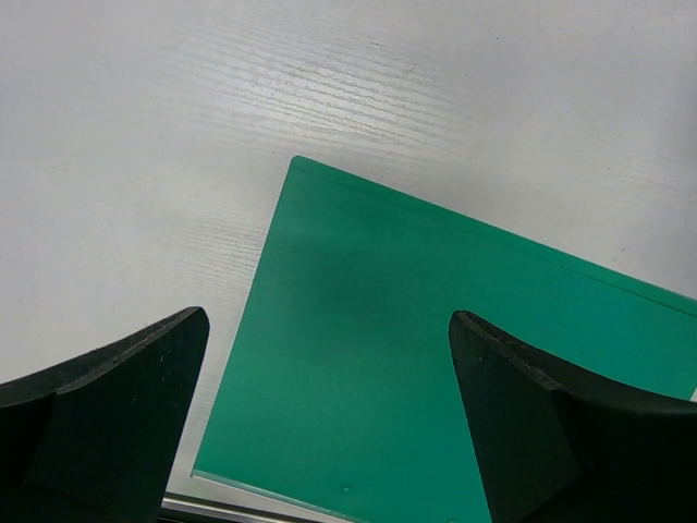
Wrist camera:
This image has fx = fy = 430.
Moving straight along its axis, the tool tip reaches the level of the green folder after 3 centimetres.
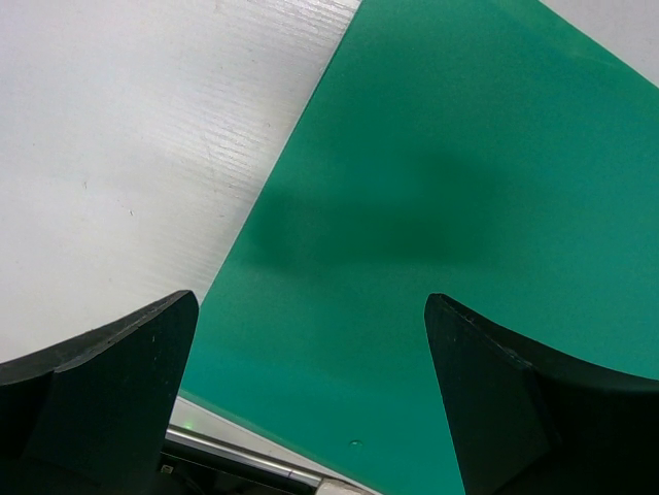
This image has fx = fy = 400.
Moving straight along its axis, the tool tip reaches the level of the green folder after 5 centimetres.
